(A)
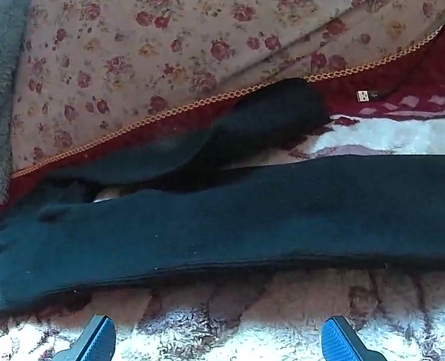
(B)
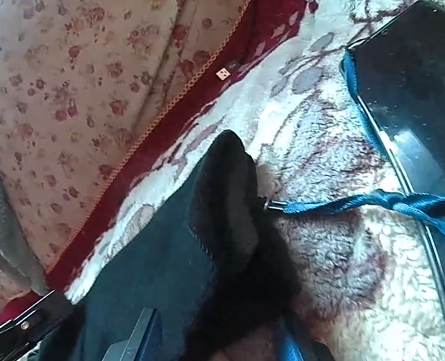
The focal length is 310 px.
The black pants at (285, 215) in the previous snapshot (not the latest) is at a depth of 18.1 cm.
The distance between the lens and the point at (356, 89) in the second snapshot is 14.3 cm.
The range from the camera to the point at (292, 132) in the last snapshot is 17.4 cm.
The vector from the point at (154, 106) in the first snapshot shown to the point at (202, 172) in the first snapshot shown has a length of 21.8 cm.
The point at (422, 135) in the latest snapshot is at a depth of 10.2 cm.
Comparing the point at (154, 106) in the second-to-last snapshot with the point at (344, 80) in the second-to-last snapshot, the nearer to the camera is the point at (344, 80) in the second-to-last snapshot.
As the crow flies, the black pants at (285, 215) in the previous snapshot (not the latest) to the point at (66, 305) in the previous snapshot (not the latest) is 18.4 cm.
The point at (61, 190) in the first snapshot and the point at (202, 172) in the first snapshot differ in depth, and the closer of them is the point at (202, 172) in the first snapshot.
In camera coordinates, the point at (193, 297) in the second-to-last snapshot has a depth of 16.4 cm.
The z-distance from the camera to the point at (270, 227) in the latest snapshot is 14.4 cm.
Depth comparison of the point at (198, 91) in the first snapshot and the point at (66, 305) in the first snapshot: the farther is the point at (198, 91) in the first snapshot.
